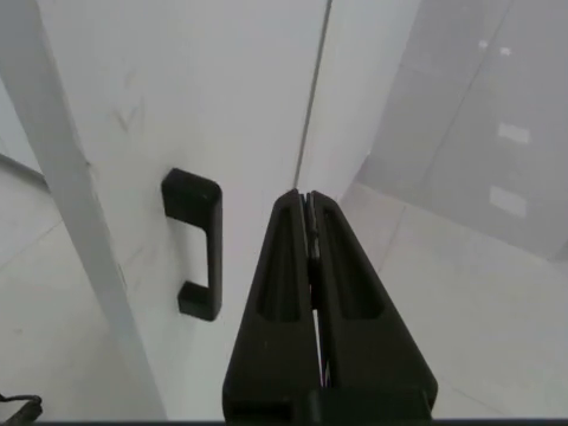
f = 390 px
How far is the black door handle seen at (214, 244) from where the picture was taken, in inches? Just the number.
6.8
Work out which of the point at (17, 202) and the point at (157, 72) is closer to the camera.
point at (157, 72)
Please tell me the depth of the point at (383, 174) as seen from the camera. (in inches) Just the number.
47.9
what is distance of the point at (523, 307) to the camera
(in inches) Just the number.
38.5
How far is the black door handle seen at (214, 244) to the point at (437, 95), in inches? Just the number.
38.6
